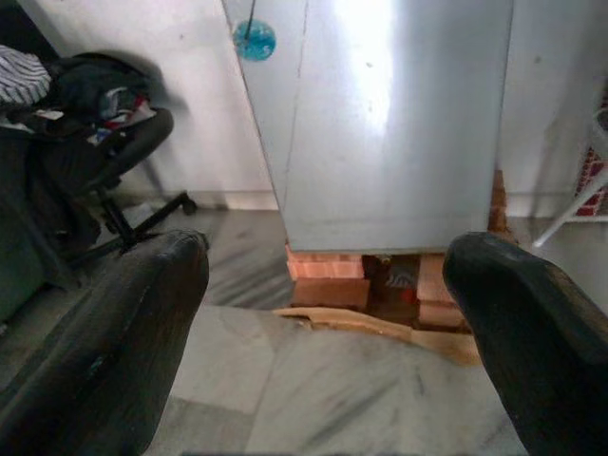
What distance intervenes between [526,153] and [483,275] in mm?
1167

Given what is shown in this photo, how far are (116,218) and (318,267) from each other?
2.524ft

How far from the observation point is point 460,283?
0.10 metres

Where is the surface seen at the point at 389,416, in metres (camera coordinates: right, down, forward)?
(0.179, 0.403, 0.820)

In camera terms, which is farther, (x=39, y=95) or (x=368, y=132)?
(x=39, y=95)

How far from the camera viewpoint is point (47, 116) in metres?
0.96

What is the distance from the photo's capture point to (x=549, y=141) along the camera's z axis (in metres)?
1.04

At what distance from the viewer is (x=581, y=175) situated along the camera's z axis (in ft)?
3.45

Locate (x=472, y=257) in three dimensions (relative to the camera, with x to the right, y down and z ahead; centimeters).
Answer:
(3.9, 0.7, 9.1)

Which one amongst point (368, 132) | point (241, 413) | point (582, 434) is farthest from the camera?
point (241, 413)

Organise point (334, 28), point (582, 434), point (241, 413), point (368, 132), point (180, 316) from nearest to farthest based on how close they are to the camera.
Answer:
1. point (582, 434)
2. point (180, 316)
3. point (334, 28)
4. point (368, 132)
5. point (241, 413)

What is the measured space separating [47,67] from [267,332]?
974 millimetres

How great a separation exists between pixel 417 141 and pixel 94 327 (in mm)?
721

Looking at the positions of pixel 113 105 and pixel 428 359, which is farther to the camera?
pixel 113 105

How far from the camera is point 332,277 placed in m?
1.06

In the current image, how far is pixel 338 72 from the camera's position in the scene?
67.0 centimetres

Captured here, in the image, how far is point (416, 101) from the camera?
668 mm

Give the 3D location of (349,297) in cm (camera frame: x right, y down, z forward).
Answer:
(11.1, 18.0, 100.1)

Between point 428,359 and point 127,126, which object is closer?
point 428,359

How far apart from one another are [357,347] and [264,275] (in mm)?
401

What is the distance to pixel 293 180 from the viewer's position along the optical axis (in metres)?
0.85

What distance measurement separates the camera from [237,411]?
0.89 m

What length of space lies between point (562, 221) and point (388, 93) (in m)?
0.59
